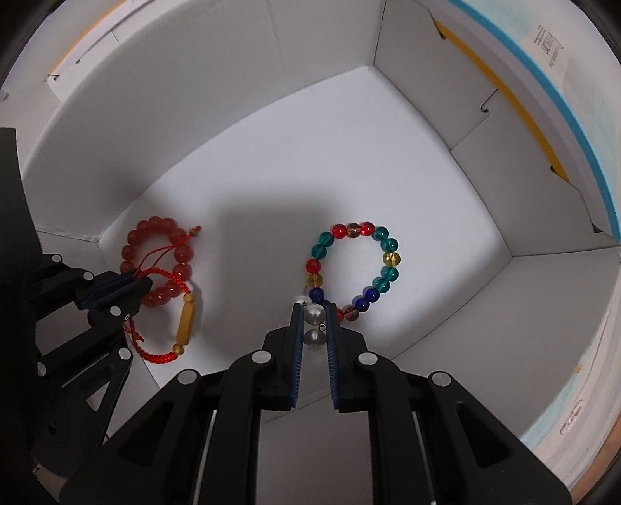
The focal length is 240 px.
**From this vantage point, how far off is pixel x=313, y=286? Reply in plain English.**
Along the camera's viewing axis, pixel x=313, y=286 is 15.6cm out.

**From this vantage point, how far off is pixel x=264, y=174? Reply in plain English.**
Along the camera's viewing axis, pixel x=264, y=174 is 16.7cm out.

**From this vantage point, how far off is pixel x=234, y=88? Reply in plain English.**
Along the camera's viewing axis, pixel x=234, y=88 is 13.7cm out.

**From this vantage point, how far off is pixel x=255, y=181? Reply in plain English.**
Along the camera's viewing axis, pixel x=255, y=181 is 16.7cm out.

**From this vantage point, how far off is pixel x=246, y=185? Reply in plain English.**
Along the camera's viewing axis, pixel x=246, y=185 is 16.7cm out.

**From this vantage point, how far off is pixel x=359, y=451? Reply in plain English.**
Along the camera's viewing axis, pixel x=359, y=451 is 8.5cm out.

